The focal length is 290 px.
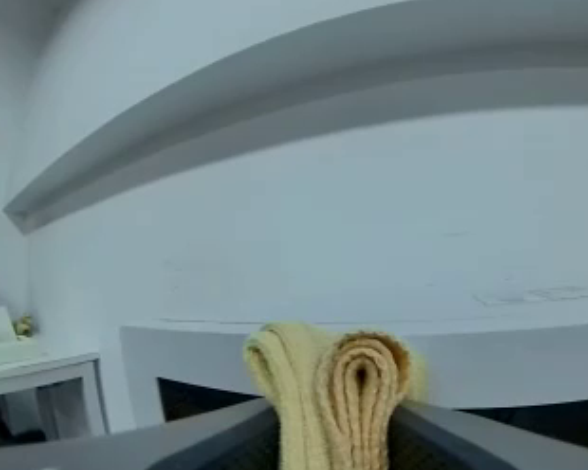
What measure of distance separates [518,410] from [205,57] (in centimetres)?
78.0

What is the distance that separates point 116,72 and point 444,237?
107.9 centimetres

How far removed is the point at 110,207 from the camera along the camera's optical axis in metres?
1.018

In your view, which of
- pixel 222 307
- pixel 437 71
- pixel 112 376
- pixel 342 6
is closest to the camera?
pixel 342 6

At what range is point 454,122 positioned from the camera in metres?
0.505

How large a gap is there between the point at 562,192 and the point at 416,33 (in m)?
0.423

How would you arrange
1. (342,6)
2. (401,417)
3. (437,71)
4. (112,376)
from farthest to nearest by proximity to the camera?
(112,376) → (437,71) → (342,6) → (401,417)

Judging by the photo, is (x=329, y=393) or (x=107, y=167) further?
(x=107, y=167)

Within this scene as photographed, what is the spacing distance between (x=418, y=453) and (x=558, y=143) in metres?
0.625

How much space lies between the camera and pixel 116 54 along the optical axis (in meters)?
0.872

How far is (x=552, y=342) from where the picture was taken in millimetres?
85

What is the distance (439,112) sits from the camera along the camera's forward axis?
0.522m

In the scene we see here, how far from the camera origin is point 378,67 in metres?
0.592

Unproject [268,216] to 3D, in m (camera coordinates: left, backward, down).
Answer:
(0.060, -0.672, -0.042)

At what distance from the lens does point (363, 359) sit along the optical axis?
8.6 cm

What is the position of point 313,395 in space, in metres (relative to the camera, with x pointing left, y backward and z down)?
(-0.005, -0.083, 0.051)

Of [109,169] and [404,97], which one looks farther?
[109,169]

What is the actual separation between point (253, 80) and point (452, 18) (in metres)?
0.460

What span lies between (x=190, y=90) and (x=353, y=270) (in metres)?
0.601

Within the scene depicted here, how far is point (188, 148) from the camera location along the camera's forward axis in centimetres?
84.3

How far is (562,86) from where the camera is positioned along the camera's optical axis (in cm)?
40.4

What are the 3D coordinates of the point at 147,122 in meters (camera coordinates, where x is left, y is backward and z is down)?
(0.450, -0.827, -0.343)

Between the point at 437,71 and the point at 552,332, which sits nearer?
the point at 552,332
